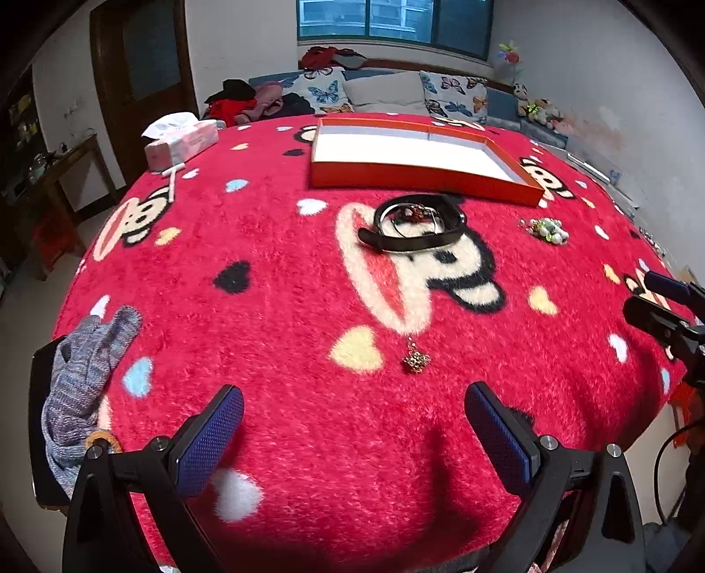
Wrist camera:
<question>Which is further into the scene, point (x=300, y=75) or point (x=173, y=159)?</question>
<answer>Point (x=300, y=75).</answer>
<question>Point (x=398, y=277) is it farther from camera than point (x=152, y=175)?</question>
<answer>No.</answer>
<question>Which is closer to where the photo was taken from, point (x=372, y=302) or point (x=194, y=476)?</question>
<answer>Point (x=194, y=476).</answer>
<question>Point (x=324, y=102) — depth?</question>
<answer>Roughly 138.7 cm.</answer>
<question>What's the length of the vector from point (x=194, y=476) to point (x=324, y=102)?</question>
<answer>Roughly 191.0 cm.</answer>
<question>What is the distance between point (x=173, y=159) and point (x=152, y=175), measured point to point?</question>
<answer>Roughly 6.0 cm.</answer>
